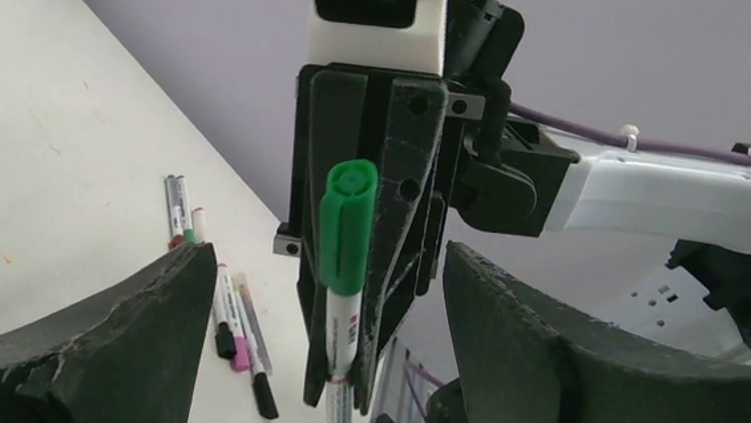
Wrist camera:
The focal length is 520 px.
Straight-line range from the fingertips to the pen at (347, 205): 30 mm.
